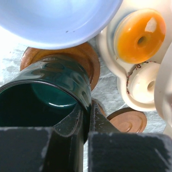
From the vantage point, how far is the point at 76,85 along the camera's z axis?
127 mm

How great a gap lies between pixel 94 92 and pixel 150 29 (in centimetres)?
13.0

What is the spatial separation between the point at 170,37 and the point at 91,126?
19.4 centimetres

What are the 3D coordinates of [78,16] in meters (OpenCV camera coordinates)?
(-0.005, -0.046, 0.093)

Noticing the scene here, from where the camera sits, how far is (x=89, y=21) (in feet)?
0.284

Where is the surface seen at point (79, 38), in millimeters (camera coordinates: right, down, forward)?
(-4, -29, 86)

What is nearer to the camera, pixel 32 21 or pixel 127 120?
pixel 32 21

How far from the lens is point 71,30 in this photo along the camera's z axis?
89mm

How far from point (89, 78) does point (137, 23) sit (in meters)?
0.099

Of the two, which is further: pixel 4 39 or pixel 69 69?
pixel 4 39

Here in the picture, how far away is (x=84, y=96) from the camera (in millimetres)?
126

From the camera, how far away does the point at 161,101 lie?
94 millimetres

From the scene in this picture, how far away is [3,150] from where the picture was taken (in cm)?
3.2

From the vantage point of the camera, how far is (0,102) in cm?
12.9

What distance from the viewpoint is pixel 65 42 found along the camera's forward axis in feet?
0.281

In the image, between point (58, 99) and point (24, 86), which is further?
point (58, 99)

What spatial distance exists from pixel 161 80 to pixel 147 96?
14.8cm
